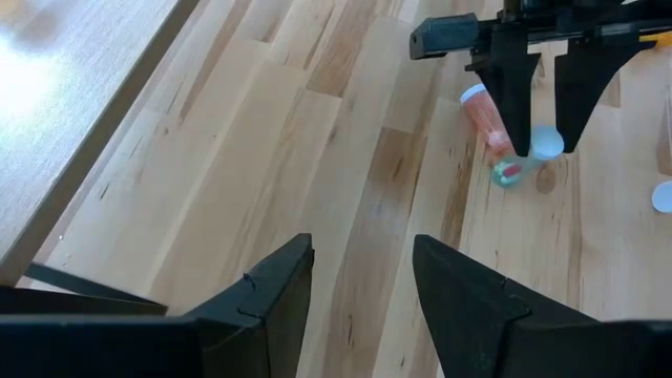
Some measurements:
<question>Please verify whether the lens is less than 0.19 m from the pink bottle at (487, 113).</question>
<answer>No</answer>
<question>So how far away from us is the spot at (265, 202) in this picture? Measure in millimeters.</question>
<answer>283</answer>
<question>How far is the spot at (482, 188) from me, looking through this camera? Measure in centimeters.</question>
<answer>29.2</answer>
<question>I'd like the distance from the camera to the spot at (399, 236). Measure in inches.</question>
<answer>10.8</answer>
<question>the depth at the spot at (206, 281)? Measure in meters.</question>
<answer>0.258</answer>
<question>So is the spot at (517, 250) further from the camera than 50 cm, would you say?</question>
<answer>No</answer>
